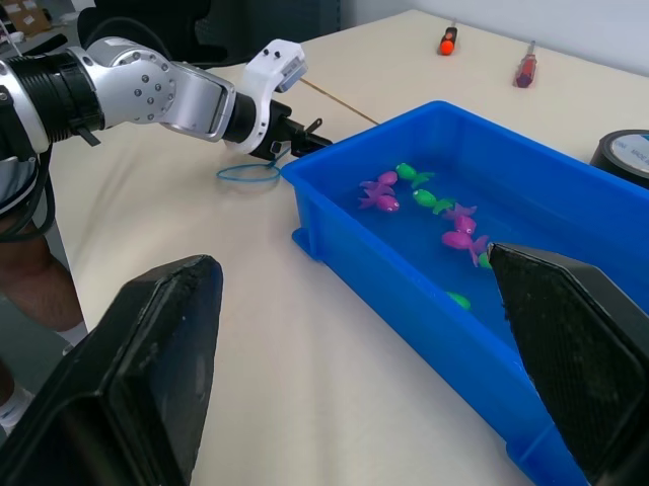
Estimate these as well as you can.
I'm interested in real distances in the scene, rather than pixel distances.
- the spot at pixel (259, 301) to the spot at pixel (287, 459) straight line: 125mm
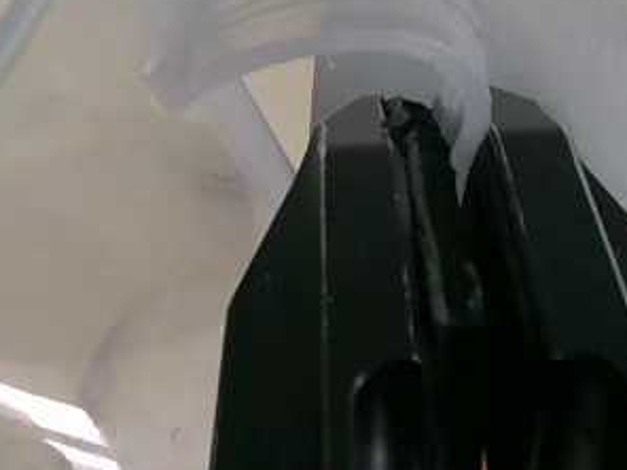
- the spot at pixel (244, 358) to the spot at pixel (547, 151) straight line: 30mm
